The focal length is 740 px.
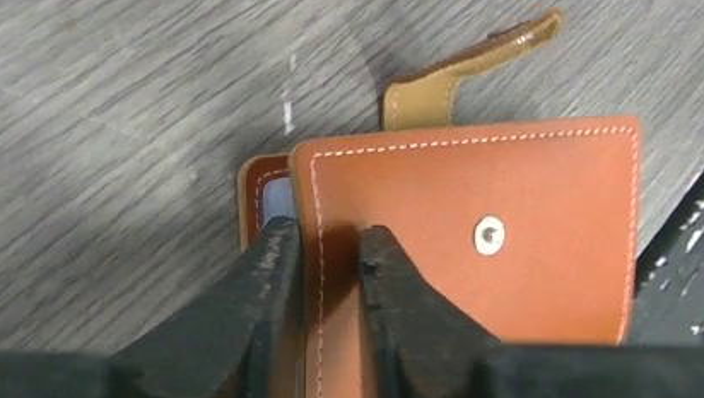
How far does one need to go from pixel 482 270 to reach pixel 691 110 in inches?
5.71

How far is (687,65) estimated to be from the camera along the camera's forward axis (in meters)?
0.263

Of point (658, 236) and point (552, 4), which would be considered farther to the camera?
point (658, 236)

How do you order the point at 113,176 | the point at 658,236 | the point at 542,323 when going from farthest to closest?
the point at 658,236
the point at 542,323
the point at 113,176

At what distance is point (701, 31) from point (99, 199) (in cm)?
22.6

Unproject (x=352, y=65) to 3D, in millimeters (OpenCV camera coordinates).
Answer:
(0, -31, 172)

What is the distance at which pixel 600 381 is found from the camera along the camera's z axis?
3.4 cm

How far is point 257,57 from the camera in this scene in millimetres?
156

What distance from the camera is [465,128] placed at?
0.159 m

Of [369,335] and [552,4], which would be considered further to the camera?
[552,4]

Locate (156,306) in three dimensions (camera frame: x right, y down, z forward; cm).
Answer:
(-3.9, 2.1, 14.7)

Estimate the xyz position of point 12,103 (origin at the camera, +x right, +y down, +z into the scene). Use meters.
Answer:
(-0.060, -0.017, 0.127)

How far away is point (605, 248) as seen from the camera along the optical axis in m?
0.187

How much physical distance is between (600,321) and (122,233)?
0.120 meters

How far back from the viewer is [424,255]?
0.511 feet

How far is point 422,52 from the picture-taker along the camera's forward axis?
18.5 centimetres

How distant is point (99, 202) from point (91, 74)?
0.024 m

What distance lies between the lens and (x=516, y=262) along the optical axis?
0.562 ft

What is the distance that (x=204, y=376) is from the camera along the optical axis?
72mm

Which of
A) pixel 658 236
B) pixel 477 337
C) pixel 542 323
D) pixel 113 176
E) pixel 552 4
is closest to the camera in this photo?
pixel 477 337

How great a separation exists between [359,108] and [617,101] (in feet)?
0.347

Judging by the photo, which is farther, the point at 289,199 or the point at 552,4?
the point at 552,4

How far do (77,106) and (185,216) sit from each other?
0.031m
